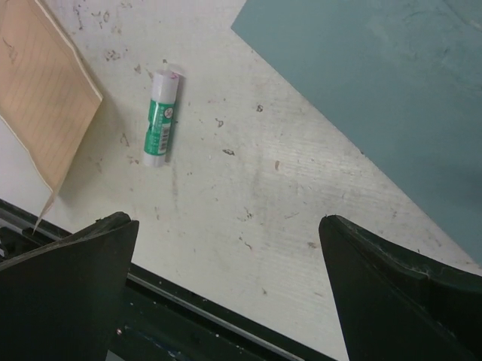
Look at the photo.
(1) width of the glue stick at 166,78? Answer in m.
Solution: around 0.020 metres
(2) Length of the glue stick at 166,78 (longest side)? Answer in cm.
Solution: around 8.3 centimetres
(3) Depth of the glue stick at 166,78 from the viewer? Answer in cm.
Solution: around 25.3 centimetres
